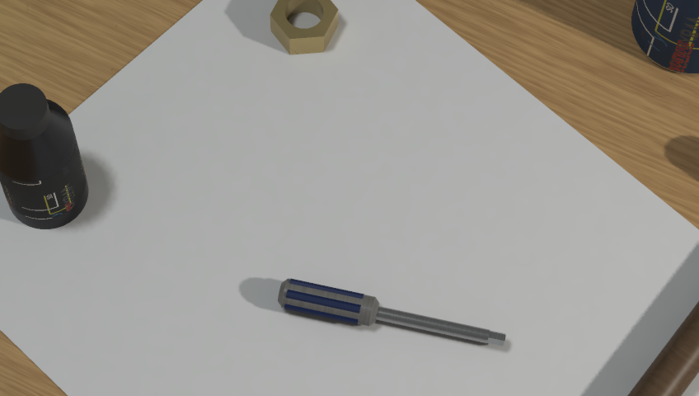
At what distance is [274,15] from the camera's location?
113.8 cm

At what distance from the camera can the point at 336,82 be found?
1.14 metres

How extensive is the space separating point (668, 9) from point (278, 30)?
24.8 centimetres

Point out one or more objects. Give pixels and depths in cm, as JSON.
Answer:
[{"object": "screwdriver", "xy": [370, 311], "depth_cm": 105.2}]

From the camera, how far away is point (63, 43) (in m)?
1.15

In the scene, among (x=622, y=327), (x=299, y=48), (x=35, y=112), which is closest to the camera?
(x=35, y=112)

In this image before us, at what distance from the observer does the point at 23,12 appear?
116.0cm

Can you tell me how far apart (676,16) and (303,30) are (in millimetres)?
235

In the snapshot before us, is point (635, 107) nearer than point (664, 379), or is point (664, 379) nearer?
point (664, 379)

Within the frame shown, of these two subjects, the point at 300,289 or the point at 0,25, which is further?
the point at 0,25

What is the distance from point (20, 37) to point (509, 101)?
32.2cm

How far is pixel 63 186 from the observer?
41.46 inches

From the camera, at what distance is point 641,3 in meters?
1.12

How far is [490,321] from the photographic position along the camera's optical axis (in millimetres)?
1070

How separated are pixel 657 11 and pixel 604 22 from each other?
0.06 m

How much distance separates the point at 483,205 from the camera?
110.4 centimetres

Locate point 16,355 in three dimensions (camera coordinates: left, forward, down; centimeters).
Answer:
(19.9, 105.6, 9.5)

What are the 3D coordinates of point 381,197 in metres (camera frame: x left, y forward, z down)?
(-0.020, 1.105, 0.000)
